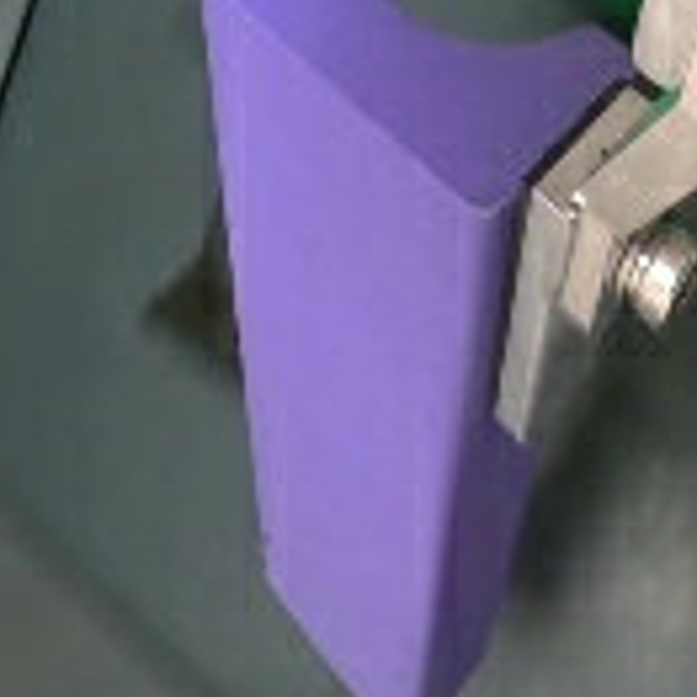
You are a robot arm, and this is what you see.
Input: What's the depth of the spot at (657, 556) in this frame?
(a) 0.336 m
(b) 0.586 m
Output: (a)
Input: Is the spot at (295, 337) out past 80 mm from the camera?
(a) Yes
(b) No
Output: (a)
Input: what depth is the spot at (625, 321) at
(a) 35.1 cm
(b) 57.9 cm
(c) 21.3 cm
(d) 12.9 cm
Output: (a)
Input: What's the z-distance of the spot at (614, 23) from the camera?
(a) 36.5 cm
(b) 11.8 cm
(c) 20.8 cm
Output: (a)
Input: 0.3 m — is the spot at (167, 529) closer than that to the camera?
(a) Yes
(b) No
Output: (b)
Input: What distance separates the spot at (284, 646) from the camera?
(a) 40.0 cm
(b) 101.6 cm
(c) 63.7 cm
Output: (a)
